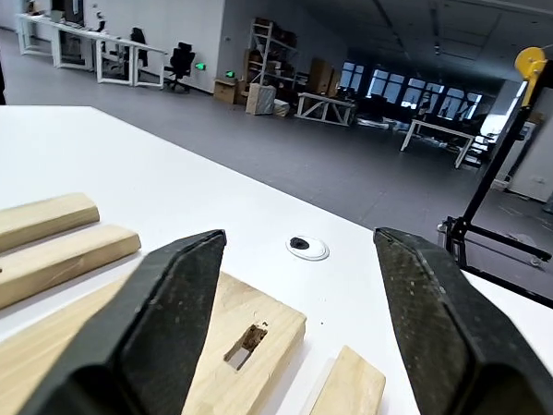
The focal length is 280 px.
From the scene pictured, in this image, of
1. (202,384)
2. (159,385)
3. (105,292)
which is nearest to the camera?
(159,385)

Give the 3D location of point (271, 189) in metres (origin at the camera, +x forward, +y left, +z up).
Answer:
(0.523, 0.008, 0.032)

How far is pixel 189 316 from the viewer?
0.242ft

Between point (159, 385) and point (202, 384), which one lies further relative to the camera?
point (202, 384)

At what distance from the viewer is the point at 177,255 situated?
7.2cm

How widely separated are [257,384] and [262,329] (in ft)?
0.13

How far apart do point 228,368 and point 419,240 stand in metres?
0.15

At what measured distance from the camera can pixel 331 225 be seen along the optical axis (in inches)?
17.37

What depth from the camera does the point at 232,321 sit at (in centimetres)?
20.5

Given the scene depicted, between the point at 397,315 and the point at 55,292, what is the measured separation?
26.7cm

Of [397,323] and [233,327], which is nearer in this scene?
[397,323]

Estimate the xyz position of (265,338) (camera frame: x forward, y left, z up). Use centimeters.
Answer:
(19.7, 0.8, -9.4)

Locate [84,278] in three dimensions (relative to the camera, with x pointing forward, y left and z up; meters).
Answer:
(0.252, 0.168, -0.063)

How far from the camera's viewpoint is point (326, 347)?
0.23 meters

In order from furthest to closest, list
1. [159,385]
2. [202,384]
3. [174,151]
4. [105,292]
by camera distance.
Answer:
[174,151]
[105,292]
[202,384]
[159,385]

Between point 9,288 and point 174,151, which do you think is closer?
point 9,288

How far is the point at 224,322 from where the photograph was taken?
0.20m

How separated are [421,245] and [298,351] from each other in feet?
0.60

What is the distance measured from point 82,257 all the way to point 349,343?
242 millimetres

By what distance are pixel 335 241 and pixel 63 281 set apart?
0.998 feet

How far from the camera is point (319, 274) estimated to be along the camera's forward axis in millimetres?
320

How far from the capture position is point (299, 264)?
1.076 ft

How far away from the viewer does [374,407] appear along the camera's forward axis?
0.17 meters
